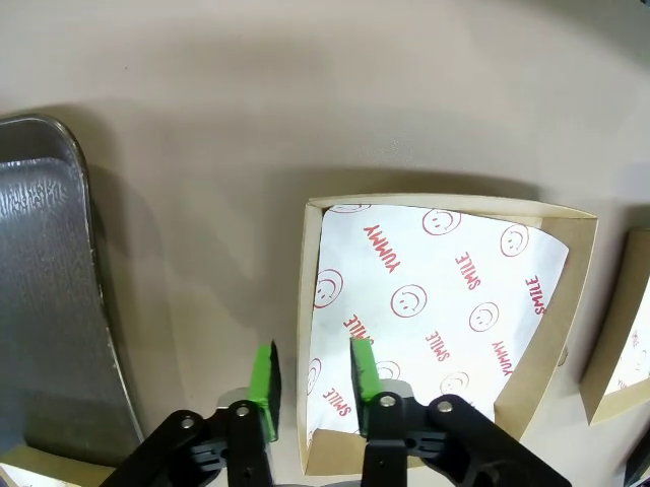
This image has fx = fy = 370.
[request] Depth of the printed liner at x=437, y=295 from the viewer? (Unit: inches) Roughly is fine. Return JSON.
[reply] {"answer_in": 7}
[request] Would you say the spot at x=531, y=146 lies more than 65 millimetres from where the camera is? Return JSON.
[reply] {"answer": true}
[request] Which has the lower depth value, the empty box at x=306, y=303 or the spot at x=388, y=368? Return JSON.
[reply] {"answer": "empty box at x=306, y=303"}
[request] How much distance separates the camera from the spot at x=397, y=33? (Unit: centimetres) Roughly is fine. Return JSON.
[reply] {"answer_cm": 13}
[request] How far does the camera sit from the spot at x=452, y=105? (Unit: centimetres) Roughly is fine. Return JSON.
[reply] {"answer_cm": 14}
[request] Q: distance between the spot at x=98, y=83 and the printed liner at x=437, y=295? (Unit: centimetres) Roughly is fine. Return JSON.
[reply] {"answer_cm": 18}
